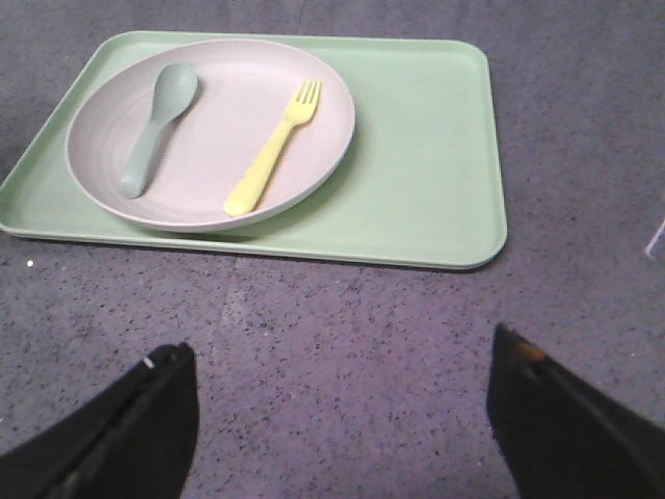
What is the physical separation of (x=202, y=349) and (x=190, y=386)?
0.214 m

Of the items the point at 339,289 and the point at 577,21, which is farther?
the point at 577,21

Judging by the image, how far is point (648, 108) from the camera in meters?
0.430

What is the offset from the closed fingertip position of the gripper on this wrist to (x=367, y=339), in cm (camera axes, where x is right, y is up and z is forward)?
(2.0, -3.1, 19.8)

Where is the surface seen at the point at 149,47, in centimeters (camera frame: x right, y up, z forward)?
(-18.1, 19.1, 51.7)

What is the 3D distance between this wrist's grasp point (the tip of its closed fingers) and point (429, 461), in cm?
18.3

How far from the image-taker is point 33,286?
352 mm

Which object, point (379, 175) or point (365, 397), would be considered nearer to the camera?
point (365, 397)

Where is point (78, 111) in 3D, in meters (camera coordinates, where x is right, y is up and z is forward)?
(-0.201, 0.101, 0.414)

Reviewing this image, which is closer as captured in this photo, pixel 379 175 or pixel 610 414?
pixel 610 414

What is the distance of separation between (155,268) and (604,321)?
292 mm

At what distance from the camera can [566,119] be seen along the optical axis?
0.427 m

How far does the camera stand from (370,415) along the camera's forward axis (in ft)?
0.940

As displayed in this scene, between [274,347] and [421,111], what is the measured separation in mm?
243

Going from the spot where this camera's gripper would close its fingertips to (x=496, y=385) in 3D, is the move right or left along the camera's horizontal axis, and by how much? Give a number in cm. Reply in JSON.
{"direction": "right", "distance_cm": 3.3}

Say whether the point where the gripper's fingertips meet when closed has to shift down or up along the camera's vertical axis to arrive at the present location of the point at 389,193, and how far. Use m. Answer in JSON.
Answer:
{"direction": "up", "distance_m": 0.065}

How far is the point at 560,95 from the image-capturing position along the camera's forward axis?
0.447 metres

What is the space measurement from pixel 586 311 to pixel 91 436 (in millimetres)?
311

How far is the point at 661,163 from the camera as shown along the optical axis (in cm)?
39.1

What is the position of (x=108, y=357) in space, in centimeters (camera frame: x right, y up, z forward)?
(-13.6, -7.4, 31.7)

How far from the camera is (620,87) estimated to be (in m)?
0.448

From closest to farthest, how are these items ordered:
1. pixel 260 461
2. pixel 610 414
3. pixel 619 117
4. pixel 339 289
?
pixel 610 414, pixel 260 461, pixel 339 289, pixel 619 117

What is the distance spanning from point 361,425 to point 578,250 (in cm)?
18.9

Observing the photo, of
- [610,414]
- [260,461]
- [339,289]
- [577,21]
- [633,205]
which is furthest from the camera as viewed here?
[577,21]

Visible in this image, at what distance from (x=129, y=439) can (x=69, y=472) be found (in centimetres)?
1.7

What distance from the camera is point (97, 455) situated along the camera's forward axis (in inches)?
2.90

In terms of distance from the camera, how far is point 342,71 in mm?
482
